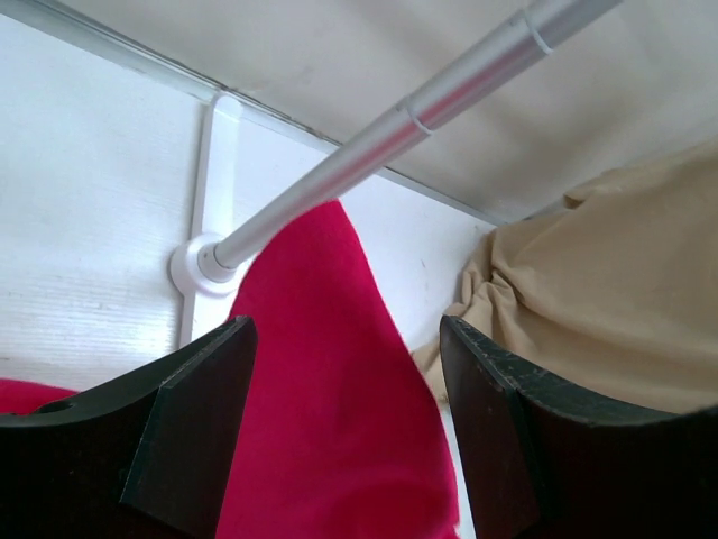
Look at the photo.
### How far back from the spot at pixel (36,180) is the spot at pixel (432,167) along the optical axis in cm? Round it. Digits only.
35

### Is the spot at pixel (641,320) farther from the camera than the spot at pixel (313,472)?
yes

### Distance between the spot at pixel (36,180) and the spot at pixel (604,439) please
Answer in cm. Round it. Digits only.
40

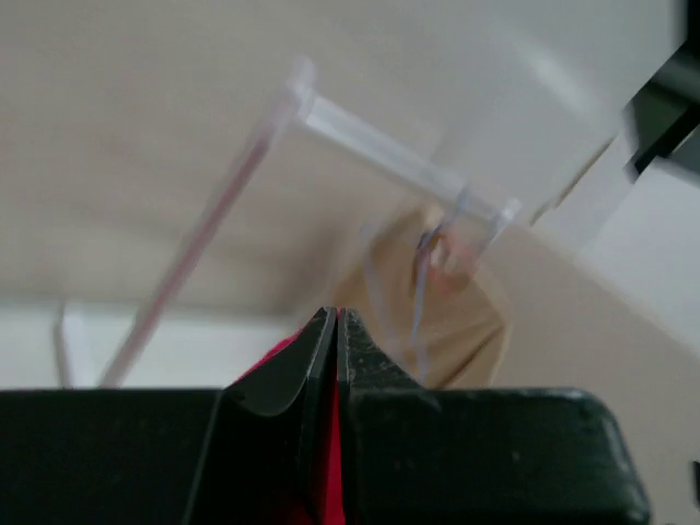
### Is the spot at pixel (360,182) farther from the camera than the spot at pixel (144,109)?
yes

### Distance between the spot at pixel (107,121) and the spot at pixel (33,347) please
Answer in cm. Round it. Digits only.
32

